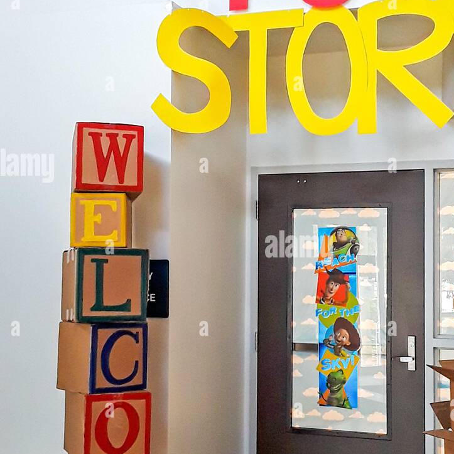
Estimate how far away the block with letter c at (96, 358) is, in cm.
304.1
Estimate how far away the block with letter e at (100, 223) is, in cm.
308.2
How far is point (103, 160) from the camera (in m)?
3.104
